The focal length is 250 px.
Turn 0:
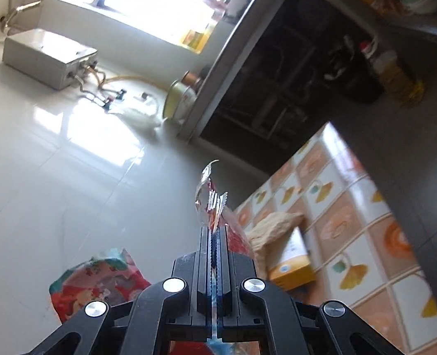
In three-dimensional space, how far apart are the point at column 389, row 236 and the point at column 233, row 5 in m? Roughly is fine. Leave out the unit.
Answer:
1.5
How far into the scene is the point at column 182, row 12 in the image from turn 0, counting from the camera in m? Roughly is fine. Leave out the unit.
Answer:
1.5
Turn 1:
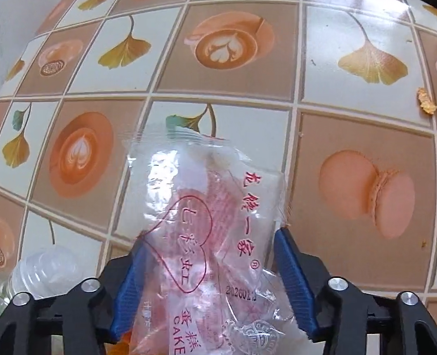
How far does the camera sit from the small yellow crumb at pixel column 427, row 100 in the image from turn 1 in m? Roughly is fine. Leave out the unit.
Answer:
0.1
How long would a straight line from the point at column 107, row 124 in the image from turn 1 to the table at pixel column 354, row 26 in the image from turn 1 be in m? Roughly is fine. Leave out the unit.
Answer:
0.2
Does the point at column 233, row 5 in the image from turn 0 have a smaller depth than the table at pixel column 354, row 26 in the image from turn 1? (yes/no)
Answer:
No.
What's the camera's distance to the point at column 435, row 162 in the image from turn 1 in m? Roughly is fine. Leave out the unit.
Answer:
0.1
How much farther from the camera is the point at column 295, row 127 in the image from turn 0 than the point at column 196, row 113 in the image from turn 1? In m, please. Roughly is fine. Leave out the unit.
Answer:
1.6
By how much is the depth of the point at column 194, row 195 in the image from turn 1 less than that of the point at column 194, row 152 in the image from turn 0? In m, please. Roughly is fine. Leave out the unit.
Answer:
1.2
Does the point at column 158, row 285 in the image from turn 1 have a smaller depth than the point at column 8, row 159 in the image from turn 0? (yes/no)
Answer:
Yes.
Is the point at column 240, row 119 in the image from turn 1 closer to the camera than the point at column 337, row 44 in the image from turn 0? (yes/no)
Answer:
Yes.
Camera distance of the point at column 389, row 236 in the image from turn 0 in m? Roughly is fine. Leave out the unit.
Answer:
0.3
